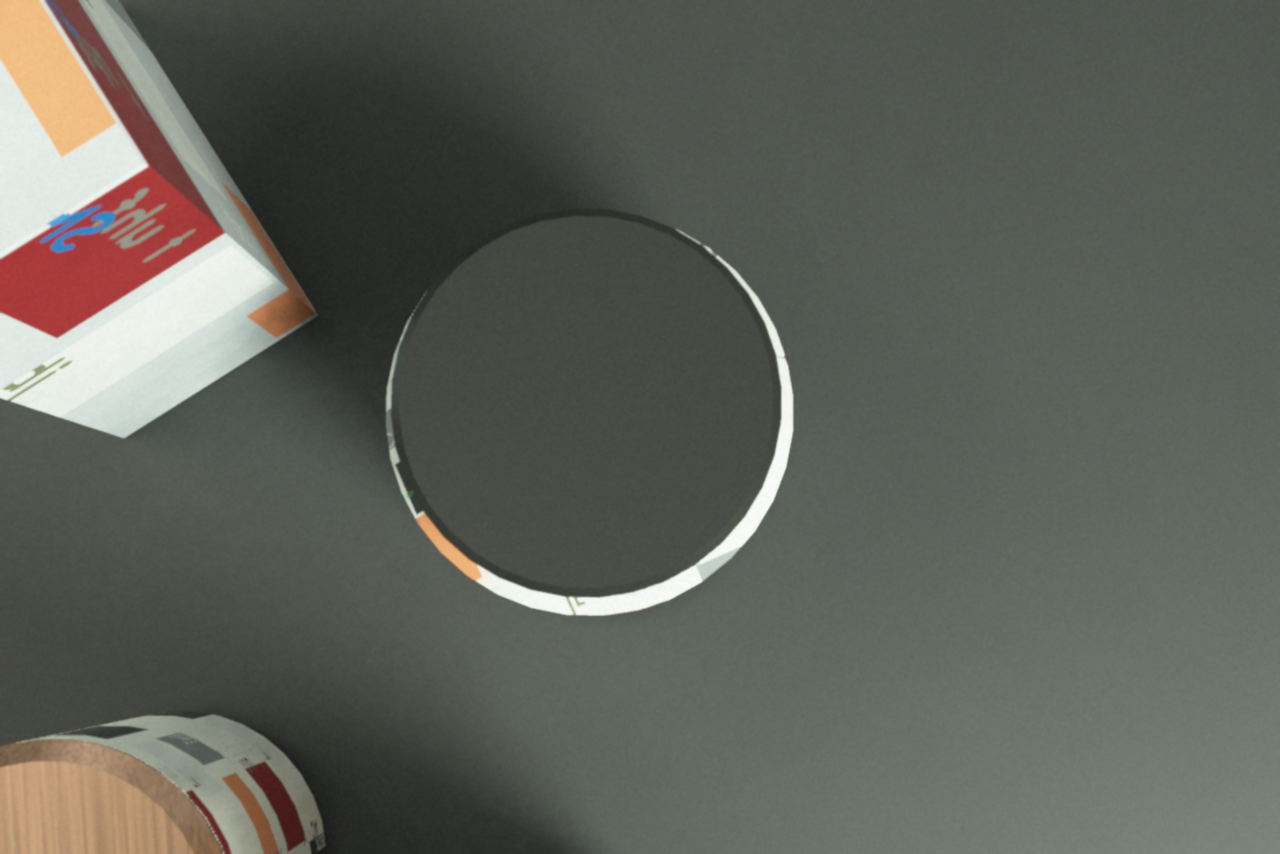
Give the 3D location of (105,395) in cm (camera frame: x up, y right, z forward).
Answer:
(0.7, -12.5, 43.5)

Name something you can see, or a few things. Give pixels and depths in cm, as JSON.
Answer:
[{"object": "jar", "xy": [589, 412], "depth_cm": 38.7}]

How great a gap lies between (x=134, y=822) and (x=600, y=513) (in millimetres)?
110

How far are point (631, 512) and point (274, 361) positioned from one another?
14.0cm

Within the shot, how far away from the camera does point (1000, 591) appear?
477mm

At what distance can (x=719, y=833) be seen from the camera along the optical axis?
471mm

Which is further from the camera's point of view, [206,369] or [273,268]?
[206,369]

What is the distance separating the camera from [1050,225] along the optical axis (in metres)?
0.486

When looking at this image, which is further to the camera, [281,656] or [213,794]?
[281,656]

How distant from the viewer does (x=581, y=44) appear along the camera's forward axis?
1.612ft

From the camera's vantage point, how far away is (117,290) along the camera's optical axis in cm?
37.1

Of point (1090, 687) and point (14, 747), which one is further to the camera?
point (1090, 687)

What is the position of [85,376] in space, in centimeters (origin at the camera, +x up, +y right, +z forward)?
(1.1, -12.2, 41.2)

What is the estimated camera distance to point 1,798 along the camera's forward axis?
364mm

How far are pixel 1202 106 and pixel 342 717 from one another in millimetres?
274

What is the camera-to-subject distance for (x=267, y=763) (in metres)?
0.446

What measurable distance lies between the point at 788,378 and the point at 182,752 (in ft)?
0.502

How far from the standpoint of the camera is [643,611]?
18.77 inches
